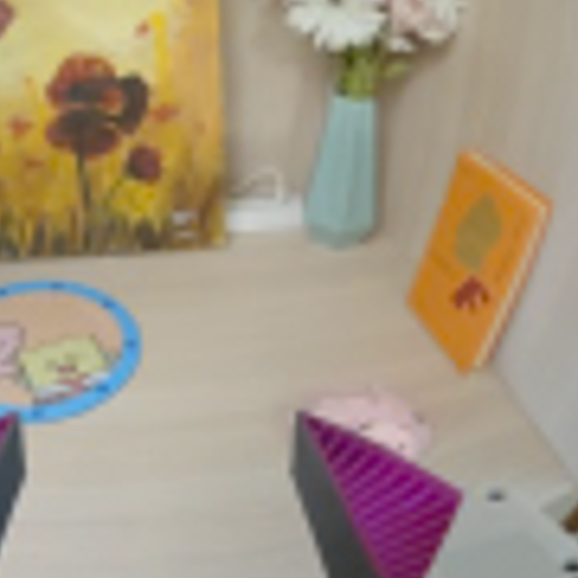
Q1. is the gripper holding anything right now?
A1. no, nothing between the jaws

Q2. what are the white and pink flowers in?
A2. a pale teal vase

Q3. How much distance separates the camera from the flower painting near (22, 99), in cm?
A3. roughly 55.7cm

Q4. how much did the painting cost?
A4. Can't tell the painting's price from a photo.

